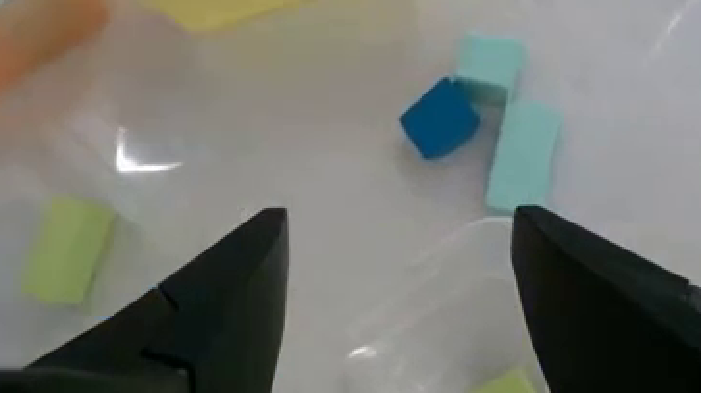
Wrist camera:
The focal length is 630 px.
the light teal block located at (x=520, y=178) grip opening (cm):
2.9
length of the light teal block located at (x=520, y=178) (cm):
6.1
the yellow-green block located at (x=72, y=245) major axis length (cm):
6.0
true width of the yellow-green block located at (x=72, y=245) (cm):
3.7
the dark blue block located at (x=440, y=120) width estimate (cm):
3.7
